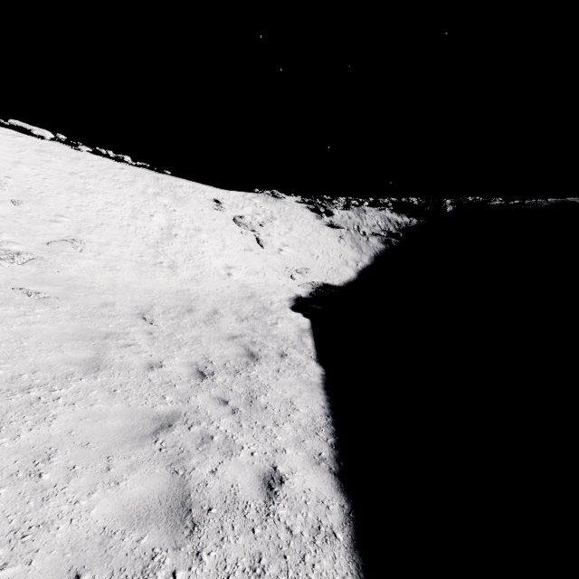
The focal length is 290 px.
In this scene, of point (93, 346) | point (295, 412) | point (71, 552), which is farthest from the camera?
point (93, 346)

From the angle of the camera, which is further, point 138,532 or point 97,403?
point 97,403

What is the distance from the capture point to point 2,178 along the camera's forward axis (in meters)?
15.5

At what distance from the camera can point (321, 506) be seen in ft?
11.7

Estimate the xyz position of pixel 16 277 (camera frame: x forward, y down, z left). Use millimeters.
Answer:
(9070, -383, 8546)

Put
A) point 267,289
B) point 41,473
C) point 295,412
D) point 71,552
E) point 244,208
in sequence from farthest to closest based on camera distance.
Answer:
1. point 244,208
2. point 267,289
3. point 295,412
4. point 41,473
5. point 71,552

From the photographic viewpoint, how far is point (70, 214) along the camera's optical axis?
16344 millimetres

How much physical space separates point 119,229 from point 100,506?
18.2 metres

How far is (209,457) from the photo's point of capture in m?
4.08

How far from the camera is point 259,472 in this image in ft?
13.0

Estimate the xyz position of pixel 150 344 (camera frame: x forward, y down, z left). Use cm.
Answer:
(800, 151, 384)

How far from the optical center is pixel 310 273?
79.6ft

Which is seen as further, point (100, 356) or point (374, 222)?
point (374, 222)

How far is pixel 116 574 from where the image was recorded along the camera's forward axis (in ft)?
7.82

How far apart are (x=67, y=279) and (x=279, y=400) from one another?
9.11 meters

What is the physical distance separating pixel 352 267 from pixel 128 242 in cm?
1870

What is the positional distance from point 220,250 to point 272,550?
2079 cm

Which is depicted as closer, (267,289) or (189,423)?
(189,423)

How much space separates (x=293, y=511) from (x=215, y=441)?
63.8 inches

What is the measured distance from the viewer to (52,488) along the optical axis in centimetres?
305

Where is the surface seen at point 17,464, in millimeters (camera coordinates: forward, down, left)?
(3256, 1969, 3057)

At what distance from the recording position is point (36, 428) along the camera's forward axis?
3.90 metres

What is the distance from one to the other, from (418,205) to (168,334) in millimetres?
42891
